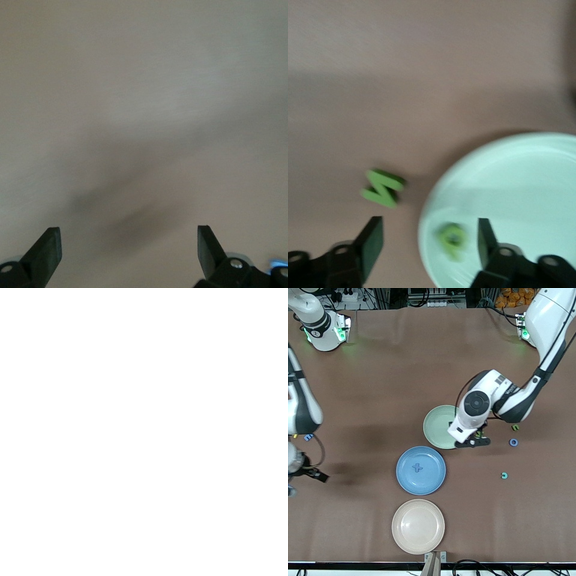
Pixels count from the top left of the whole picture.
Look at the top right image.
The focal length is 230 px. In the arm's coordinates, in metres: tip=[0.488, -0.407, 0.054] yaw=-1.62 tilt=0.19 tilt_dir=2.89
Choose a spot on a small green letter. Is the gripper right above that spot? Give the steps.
Small green letter: at (452, 241)
Going straight down, the gripper lands at: (434, 203)
Gap right in the picture ≈ 0.016 m
Gap up in the picture ≈ -0.044 m
Picture right, in the arm's axes = (cos(yaw), sin(yaw)) = (cos(-1.62), sin(-1.62)) = (-0.049, -0.999)
Picture up, in the arm's axes = (-sin(yaw), cos(yaw)) = (0.999, -0.049)
Move = gap right * picture right + gap up * picture up = 0.016 * (-0.049, -0.999) + (-0.044) * (0.999, -0.049) = (-0.045, -0.014) m
Target = tip + move = (0.488, -0.407) + (-0.045, -0.014) = (0.443, -0.421) m
Distance to move = sqrt((-0.045)^2 + (-0.014)^2) = 0.047 m
Lined up (within 0.02 m)? 0.047 >= 0.02, so no
